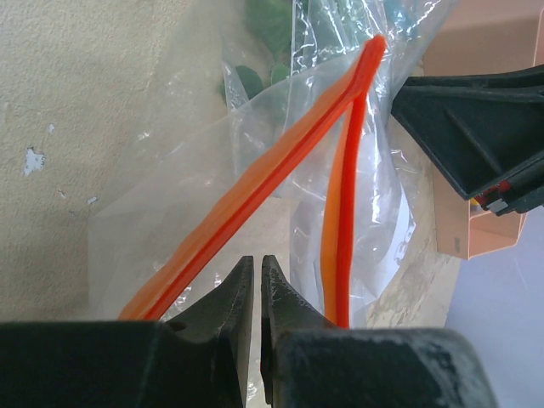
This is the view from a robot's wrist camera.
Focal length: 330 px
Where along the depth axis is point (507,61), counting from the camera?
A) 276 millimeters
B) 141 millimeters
A)

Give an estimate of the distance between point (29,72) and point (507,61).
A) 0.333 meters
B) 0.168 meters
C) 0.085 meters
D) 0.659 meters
A)

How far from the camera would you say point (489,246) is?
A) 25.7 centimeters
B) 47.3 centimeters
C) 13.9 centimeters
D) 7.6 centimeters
B)

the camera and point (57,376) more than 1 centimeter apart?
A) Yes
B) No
A)

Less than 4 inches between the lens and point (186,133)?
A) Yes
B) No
B)

